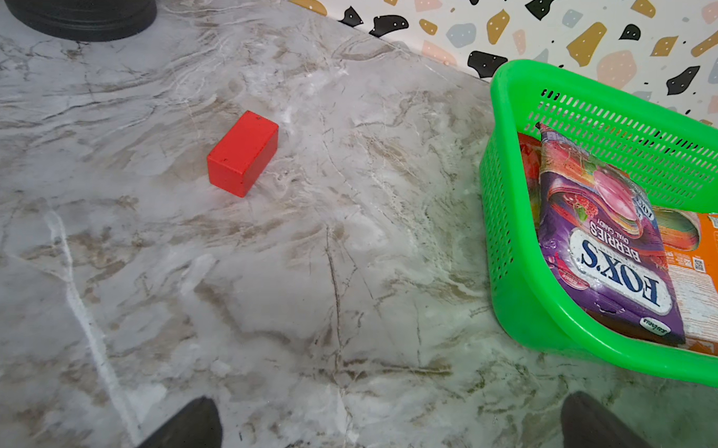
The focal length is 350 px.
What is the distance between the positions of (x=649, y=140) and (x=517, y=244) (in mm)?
268

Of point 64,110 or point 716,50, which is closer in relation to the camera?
point 64,110

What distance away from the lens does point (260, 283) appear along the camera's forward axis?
9.84 inches

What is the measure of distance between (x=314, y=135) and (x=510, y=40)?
0.31 meters

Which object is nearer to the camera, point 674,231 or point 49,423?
point 49,423

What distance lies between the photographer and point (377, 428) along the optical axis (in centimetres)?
22.0

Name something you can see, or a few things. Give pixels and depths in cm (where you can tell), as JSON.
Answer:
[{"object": "green basket", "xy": [656, 120], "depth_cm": 32.4}, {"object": "red bag", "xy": [528, 157]}, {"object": "small red block", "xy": [242, 153], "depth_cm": 26.7}, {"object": "purple bag", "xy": [600, 233], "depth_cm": 24.4}]

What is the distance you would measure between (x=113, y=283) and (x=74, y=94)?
0.16 m

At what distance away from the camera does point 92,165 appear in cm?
26.7

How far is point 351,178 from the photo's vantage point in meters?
0.32

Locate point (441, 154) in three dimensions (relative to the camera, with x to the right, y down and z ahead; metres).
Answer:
(0.087, -0.068, 0.360)

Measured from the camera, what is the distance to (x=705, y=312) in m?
0.26

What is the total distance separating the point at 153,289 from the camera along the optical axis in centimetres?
23.4

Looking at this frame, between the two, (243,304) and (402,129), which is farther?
(402,129)

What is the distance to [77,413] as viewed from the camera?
0.638ft

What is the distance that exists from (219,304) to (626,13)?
52.5 cm

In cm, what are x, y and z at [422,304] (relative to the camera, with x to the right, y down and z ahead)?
(5.0, 5.8, 26.9)

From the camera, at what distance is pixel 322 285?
0.26 metres
